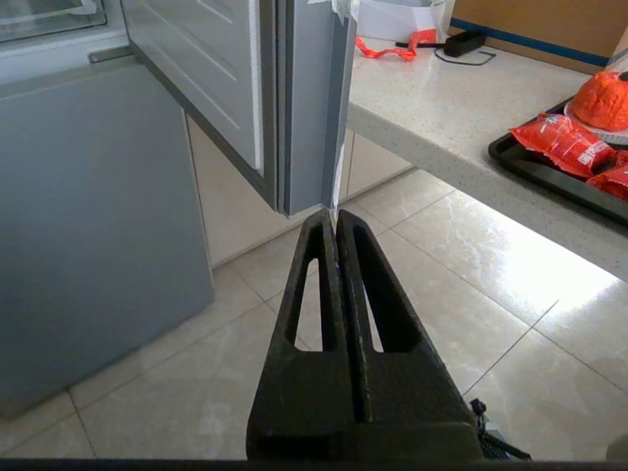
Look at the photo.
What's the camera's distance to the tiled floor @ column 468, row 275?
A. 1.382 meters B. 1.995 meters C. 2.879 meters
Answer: A
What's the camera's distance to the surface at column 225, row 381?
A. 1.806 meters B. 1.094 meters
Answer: B
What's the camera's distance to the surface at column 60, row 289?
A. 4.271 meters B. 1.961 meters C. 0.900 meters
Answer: C
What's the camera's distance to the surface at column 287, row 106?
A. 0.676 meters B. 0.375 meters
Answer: B
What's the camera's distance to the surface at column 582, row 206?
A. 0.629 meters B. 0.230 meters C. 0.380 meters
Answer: C
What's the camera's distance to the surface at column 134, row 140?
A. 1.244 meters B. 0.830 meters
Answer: B
